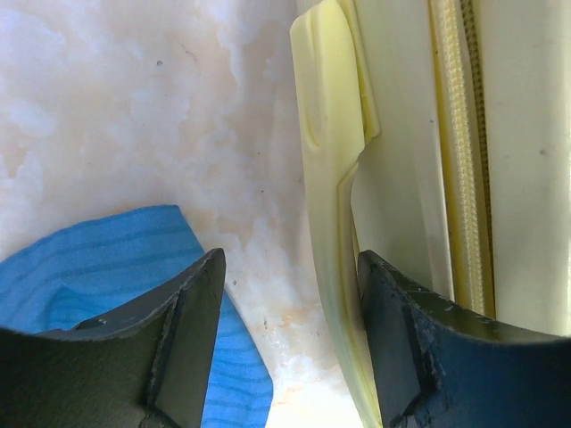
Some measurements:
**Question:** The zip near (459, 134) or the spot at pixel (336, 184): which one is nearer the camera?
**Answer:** The zip near (459, 134)

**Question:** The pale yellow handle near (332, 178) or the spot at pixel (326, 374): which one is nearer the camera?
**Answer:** The pale yellow handle near (332, 178)

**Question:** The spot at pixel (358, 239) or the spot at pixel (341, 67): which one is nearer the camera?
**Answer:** The spot at pixel (341, 67)

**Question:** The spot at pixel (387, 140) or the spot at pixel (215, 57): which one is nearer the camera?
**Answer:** The spot at pixel (387, 140)

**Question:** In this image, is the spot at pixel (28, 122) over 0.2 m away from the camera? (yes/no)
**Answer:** No

